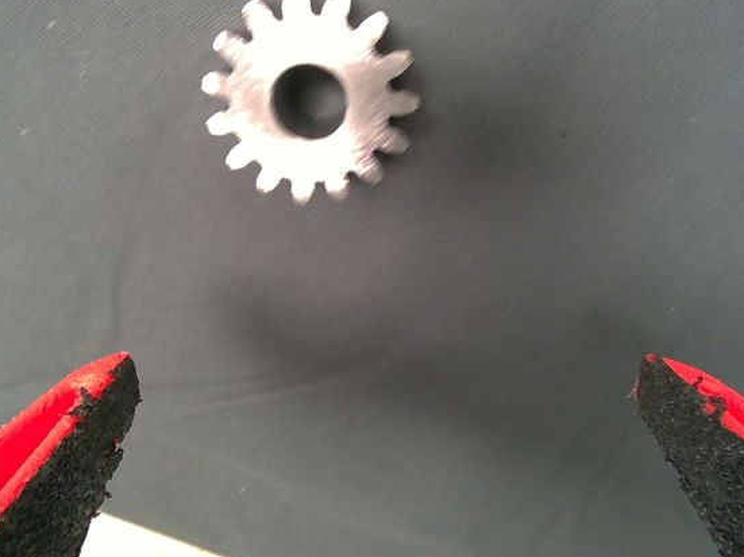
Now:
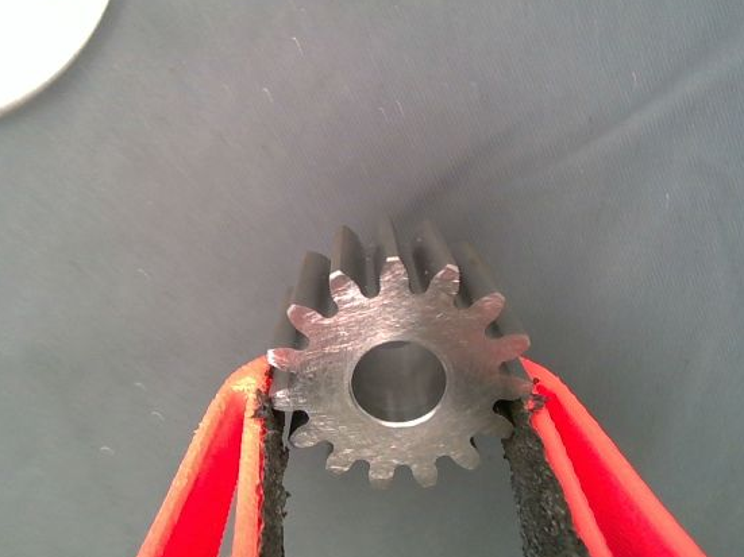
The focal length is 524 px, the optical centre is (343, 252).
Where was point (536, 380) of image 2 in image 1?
on the gripper
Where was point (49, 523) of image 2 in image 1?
out of view
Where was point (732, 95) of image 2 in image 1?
out of view
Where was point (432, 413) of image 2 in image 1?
moved
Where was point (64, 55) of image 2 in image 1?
out of view
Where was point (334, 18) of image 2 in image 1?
out of view
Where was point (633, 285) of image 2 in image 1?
out of view
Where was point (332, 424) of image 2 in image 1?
moved
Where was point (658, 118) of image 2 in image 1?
out of view
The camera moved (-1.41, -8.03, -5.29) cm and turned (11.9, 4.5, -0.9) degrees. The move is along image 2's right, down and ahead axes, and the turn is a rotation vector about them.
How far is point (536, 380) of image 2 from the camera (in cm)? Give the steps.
Match in image 1: it moves with the camera, so can't triangulate
Estimated depth: about 8.2 cm
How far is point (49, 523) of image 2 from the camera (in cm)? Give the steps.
Match in image 1: out of view, so can't triangulate
Estimated depth: about 18.5 cm
